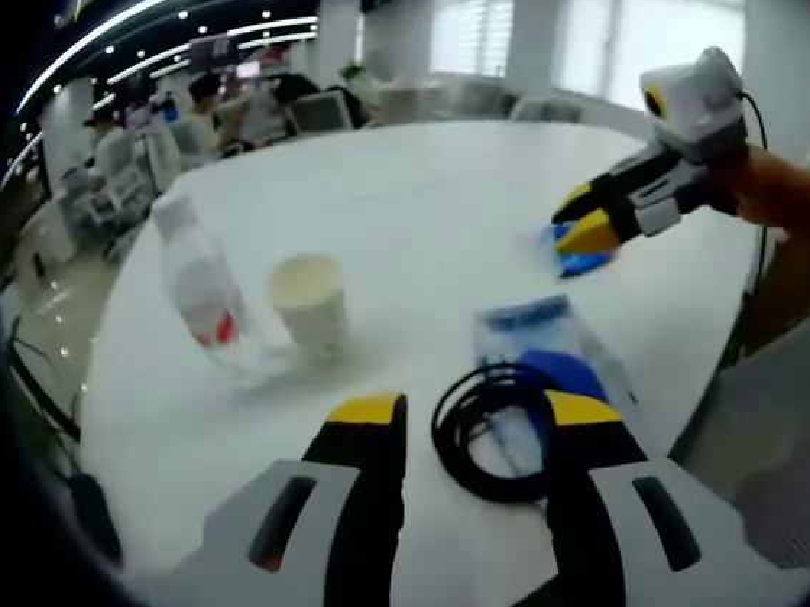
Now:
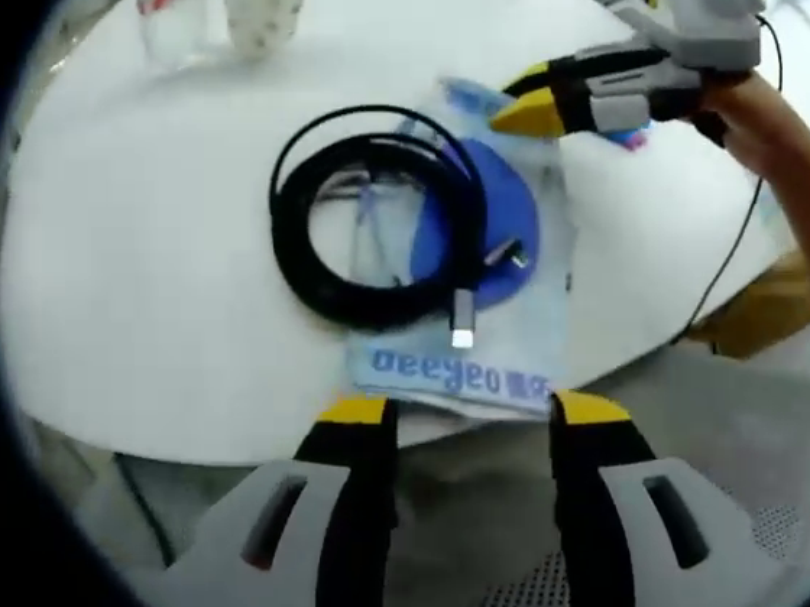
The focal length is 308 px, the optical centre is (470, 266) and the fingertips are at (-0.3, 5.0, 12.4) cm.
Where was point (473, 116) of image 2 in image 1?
[515, 332]
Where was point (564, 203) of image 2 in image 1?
[604, 351]
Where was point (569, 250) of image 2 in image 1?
[622, 378]
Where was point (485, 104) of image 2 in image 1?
[520, 318]
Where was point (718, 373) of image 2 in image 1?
[758, 369]
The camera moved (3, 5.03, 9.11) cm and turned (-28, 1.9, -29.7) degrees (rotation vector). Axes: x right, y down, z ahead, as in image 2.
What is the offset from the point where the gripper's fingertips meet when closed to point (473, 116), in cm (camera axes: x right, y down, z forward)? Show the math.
Match in image 1: (515, 332)
Lens distortion: too large to triangulate
Depth: about 19.7 cm
Right of the camera: about 0.2 cm
Down from the camera: about -10.5 cm
From the fingertips = (right, down, depth) - fingertips = (0.2, -10.5, 19.7) - (-0.3, 5.0, 12.4) = (0.5, -15.5, 7.3) cm
Would the fingertips close on that exact spot? no
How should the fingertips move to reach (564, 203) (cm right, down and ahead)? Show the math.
Match in image 1: (604, 351)
Lens distortion: too large to triangulate
Depth: about 20.7 cm
Right of the camera: about 6.7 cm
Down from the camera: about -4.5 cm
From the fingertips = (right, down, depth) - fingertips = (6.7, -4.5, 20.7) - (-0.3, 5.0, 12.4) = (7.0, -9.5, 8.3) cm
Would the fingertips close on that exact spot? no
